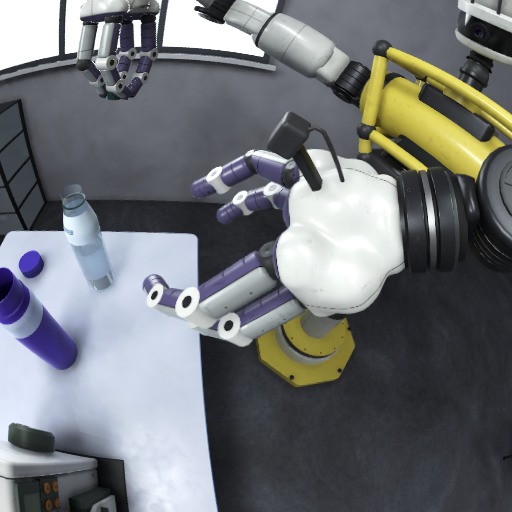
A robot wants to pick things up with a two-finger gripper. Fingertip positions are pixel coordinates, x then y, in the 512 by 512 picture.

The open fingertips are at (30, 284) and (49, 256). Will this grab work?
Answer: No

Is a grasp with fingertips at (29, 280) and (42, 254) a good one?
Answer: Yes

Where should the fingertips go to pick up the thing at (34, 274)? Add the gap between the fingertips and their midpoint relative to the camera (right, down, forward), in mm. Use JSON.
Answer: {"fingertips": [[19, 276], [45, 256]], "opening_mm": 87, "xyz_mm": [-550, 26, 473]}

